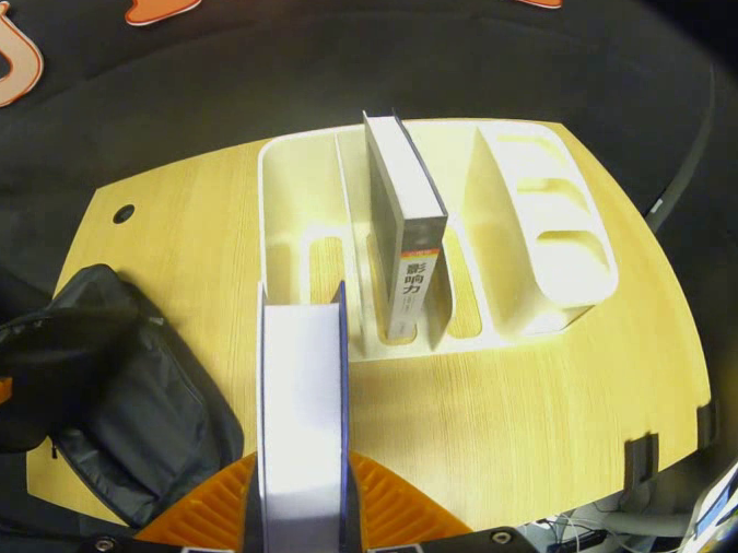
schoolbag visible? Yes.
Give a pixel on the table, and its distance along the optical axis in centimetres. (124, 212), 58.3cm
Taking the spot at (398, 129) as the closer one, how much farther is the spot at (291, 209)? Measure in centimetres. 15.6cm.
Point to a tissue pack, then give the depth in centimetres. I'd need a view that shows the tissue pack, and this one doesn't.
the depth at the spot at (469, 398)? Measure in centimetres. 35.8cm.
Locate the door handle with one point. I can't spot any door handle.
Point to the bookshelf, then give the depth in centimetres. (454, 232), 48.0cm
